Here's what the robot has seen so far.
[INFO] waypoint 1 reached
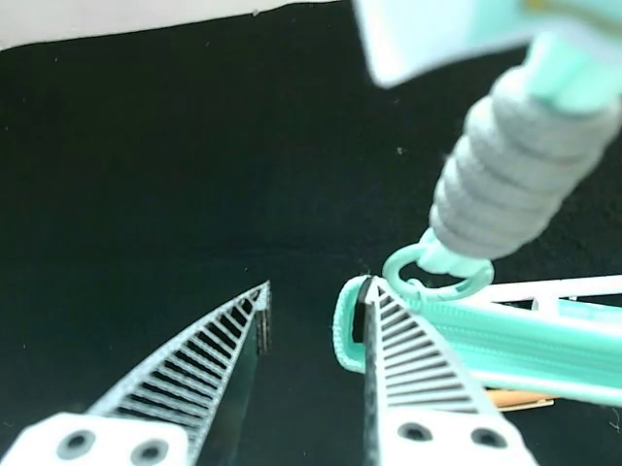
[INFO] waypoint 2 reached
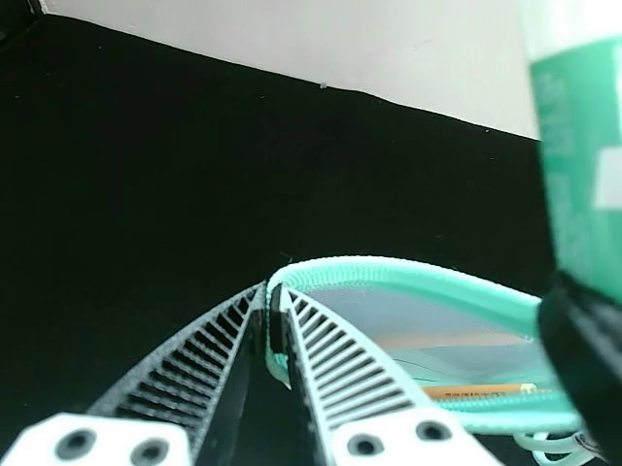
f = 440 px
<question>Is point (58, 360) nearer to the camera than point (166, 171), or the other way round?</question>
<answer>Point (58, 360).</answer>
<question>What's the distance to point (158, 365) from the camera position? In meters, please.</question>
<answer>Roughly 0.098 m.</answer>
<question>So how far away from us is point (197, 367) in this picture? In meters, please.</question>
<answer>Roughly 0.102 m.</answer>
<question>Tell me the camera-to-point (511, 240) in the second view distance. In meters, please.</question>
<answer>Roughly 0.454 m.</answer>
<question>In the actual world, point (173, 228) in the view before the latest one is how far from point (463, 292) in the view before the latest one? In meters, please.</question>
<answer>Roughly 0.295 m.</answer>
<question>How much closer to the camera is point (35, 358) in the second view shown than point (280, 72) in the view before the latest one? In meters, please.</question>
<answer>0.100 m.</answer>
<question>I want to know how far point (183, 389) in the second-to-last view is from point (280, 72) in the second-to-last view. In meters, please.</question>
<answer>Roughly 0.399 m.</answer>
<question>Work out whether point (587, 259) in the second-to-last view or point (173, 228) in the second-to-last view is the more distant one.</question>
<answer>Point (173, 228) in the second-to-last view.</answer>
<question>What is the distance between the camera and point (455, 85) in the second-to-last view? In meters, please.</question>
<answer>Roughly 0.388 m.</answer>
